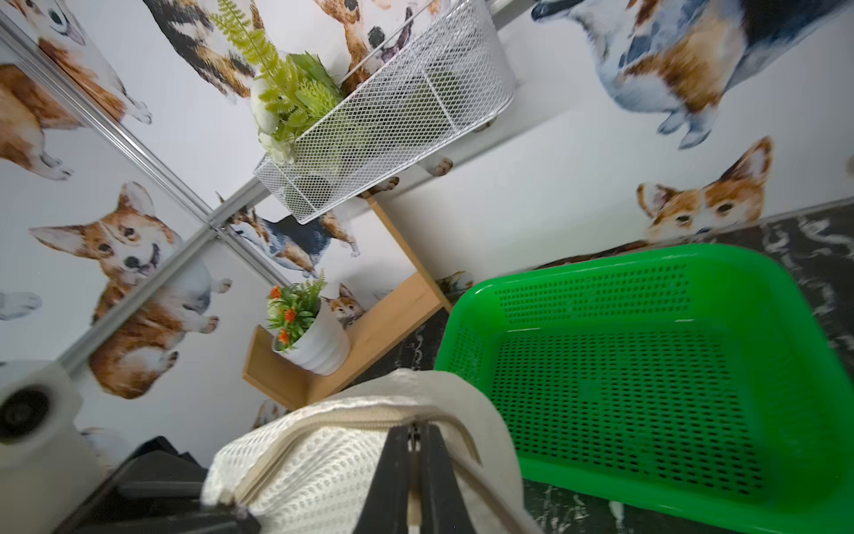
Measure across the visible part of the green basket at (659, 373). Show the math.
Actual span ≈ 27.0 cm
Edge pixels: (644, 252), (644, 507)
Span in the image = 507 - 252 = 255 px
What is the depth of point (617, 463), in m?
0.337
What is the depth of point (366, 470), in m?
0.113
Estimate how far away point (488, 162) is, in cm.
51.2
